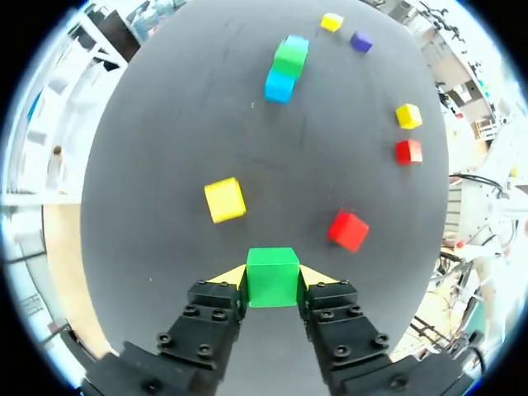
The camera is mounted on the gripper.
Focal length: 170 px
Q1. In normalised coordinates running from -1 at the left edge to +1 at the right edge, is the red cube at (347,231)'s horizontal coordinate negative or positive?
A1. positive

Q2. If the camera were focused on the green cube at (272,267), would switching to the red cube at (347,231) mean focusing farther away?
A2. yes

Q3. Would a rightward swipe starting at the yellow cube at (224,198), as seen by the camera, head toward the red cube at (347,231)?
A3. yes

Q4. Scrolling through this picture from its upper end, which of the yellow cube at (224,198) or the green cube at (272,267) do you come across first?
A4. the yellow cube

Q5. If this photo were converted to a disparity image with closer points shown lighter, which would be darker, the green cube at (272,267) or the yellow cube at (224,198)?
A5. the yellow cube

